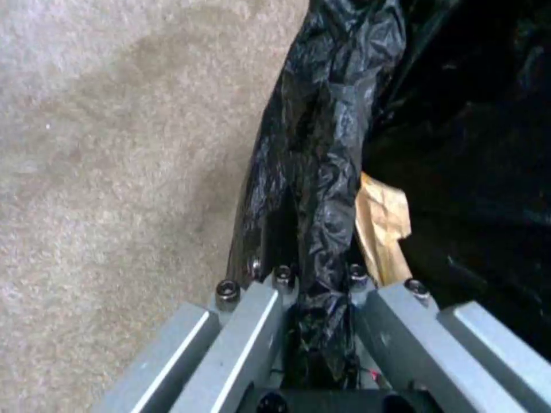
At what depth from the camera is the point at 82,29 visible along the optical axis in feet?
1.04

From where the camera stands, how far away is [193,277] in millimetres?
334

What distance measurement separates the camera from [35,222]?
27.3 cm

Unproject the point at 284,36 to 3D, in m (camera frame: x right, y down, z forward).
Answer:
(0.015, -0.205, 0.453)

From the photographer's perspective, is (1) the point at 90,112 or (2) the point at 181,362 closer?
(2) the point at 181,362

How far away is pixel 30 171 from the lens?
0.28 metres

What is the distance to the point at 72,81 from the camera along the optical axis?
12.00 inches

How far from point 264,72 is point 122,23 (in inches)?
7.54

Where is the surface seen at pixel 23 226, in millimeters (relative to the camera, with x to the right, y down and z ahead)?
(-243, 15, 268)

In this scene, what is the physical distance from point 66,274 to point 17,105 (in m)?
0.14

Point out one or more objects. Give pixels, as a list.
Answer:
- trash bin [327,172]

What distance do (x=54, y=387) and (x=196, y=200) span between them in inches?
7.63

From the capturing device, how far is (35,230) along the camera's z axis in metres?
0.27

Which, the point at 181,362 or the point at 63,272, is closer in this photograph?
the point at 181,362

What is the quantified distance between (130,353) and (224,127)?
0.23 meters

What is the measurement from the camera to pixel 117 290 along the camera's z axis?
0.973 ft

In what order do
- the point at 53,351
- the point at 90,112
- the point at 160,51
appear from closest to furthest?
the point at 53,351
the point at 90,112
the point at 160,51

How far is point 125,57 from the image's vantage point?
334 mm
